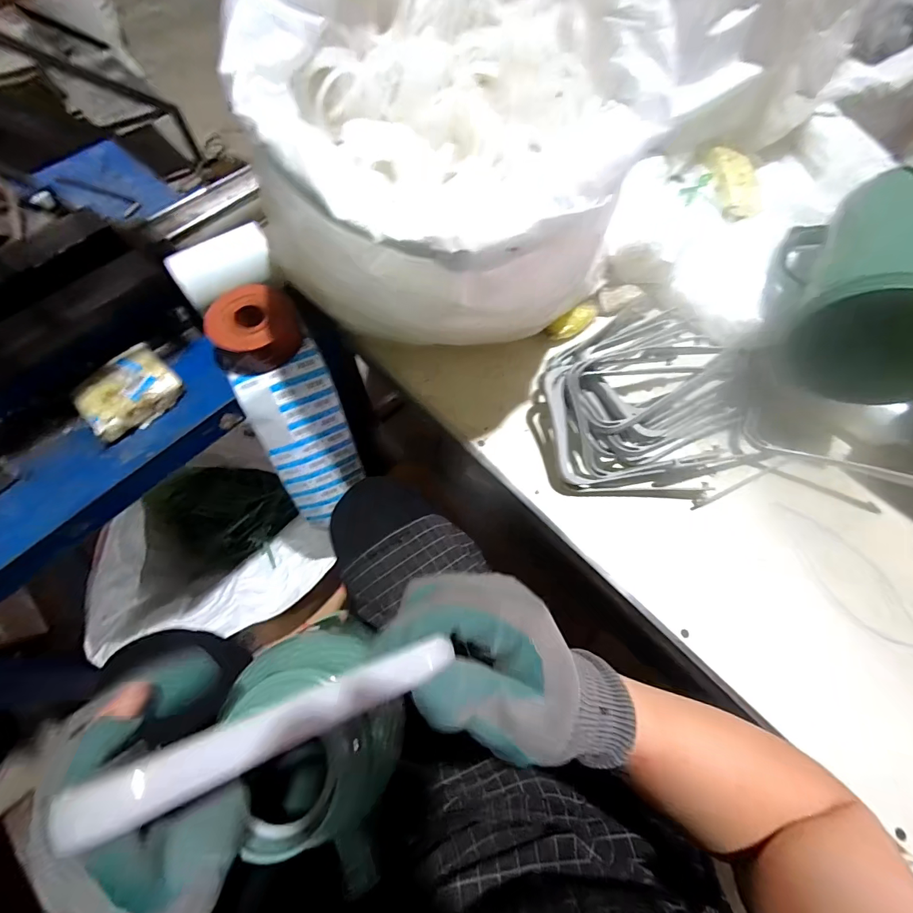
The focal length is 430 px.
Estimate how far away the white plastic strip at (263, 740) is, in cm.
16.1
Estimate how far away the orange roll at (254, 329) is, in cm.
53.6
